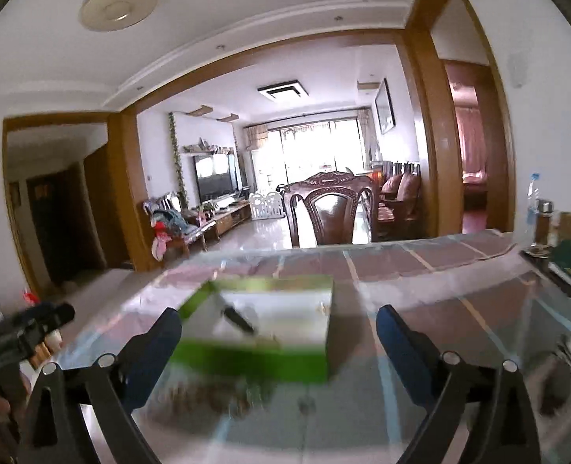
### Give the depth of the point at (252, 373) relative to the camera. Roughly is fine.
0.30 m

### The carved wooden chair at (331, 213) or the point at (427, 222), farther from camera?
The point at (427, 222)

### camera-to-point at (319, 270) minus camera-to-point at (300, 420)? Roughly is fine.
0.41 m

### How far from the camera would you say the point at (296, 361) is? Roughly is fine.
0.28 m

### Who's closer to the camera, the point at (181, 106) or the point at (426, 133)?
The point at (426, 133)

### How far does the carved wooden chair at (331, 213) sit from the point at (426, 133)? Roughly is fine.
1.53 m

